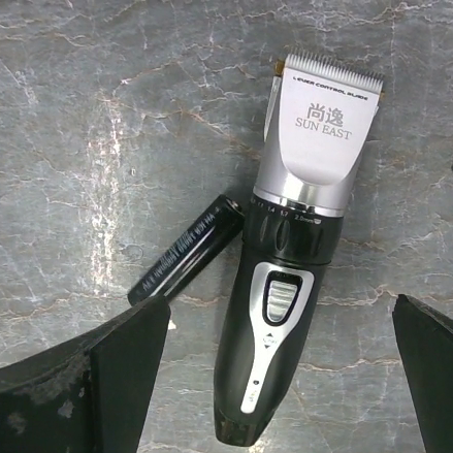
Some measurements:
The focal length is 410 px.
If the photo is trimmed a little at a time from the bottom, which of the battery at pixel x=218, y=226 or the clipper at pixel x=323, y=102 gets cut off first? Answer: the battery
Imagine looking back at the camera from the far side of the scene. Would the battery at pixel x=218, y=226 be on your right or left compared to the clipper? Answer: right
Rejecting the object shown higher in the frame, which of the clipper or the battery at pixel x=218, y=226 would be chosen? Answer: the battery
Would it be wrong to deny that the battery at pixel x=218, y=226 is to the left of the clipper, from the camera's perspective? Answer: yes
